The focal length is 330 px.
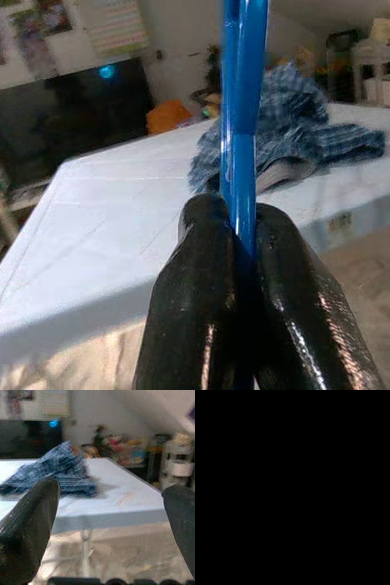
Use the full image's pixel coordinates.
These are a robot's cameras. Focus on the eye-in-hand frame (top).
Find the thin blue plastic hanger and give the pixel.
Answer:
(239, 122)

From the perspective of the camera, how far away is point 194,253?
0.214ft

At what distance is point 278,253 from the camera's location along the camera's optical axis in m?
0.065

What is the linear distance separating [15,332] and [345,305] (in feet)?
1.046

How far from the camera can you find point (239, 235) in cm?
7.4

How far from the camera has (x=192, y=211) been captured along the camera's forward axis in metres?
0.082

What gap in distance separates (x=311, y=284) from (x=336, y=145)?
44.2 cm

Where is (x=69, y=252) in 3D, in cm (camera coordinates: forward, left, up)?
(42.9, 15.9, -7.3)

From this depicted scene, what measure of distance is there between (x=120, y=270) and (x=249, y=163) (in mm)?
297

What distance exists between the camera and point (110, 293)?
0.315 meters

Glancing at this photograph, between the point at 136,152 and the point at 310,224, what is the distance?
68.1 centimetres

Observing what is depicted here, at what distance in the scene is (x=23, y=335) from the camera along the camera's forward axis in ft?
0.983

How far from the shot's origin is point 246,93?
0.267ft

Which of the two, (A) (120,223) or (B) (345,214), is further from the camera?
(A) (120,223)

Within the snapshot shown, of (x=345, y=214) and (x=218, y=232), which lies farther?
(x=345, y=214)

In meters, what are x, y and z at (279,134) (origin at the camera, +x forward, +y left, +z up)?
(0.493, -0.128, 0.091)

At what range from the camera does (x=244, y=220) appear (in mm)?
75

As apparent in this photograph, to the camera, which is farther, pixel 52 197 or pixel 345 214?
pixel 52 197
